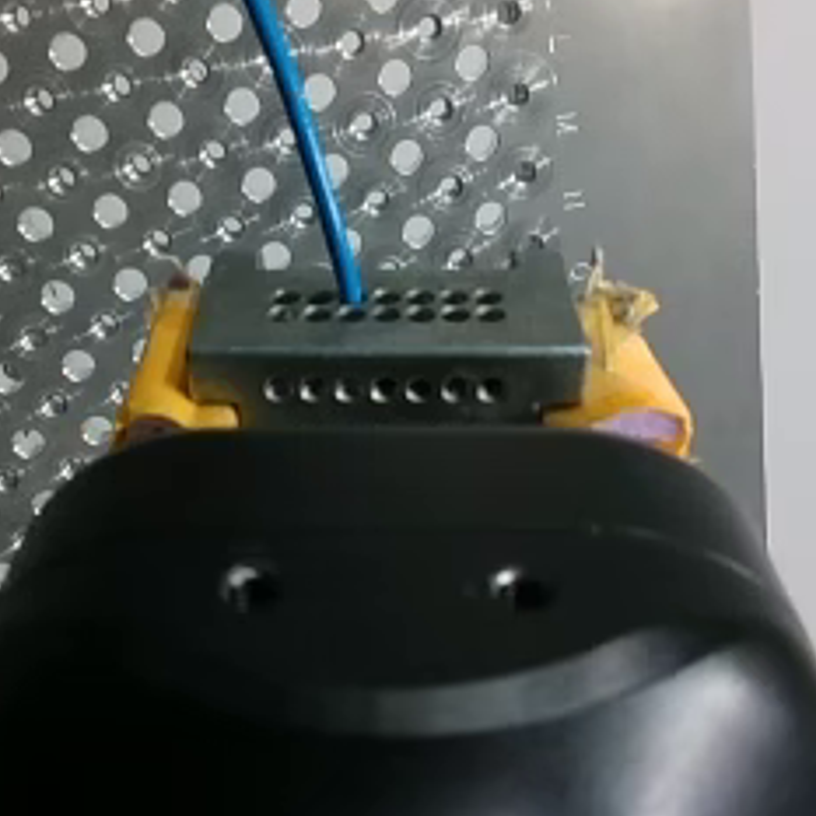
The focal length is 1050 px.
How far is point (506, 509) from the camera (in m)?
0.078
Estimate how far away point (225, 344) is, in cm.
12.7
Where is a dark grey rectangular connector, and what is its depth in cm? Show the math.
Pixel: (460, 351)
Opposite edges: (190, 343), (582, 337)
Span in pixels = √((582 - 190)² + (343 - 337)²) = 392 px
Physical span ≈ 4.8 cm
Depth = focal length × physical span / span in pixels = 1050 × 4.8 / 392 = 12.9 cm
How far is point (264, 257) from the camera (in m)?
0.287
